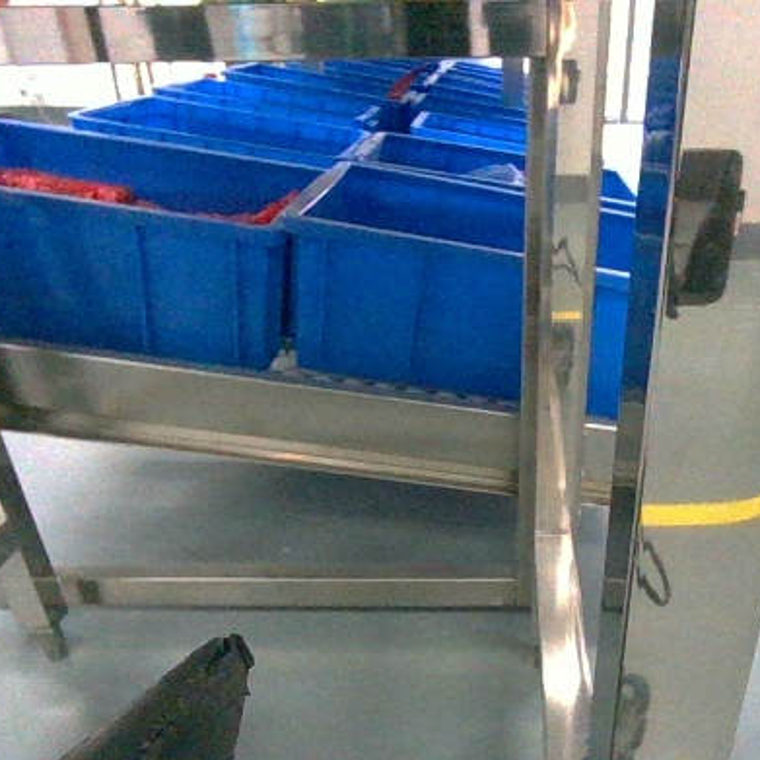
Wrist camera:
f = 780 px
<question>left or right of the jaws: the mirrored steel post at 706,449
A) right B) left</question>
<answer>A)</answer>
<question>What forward advance puts the fingertips level with the mirrored steel post at 706,449?
A) 72.6 centimetres B) 8.6 centimetres C) 35.6 centimetres D) 17.5 centimetres</question>
<answer>B)</answer>
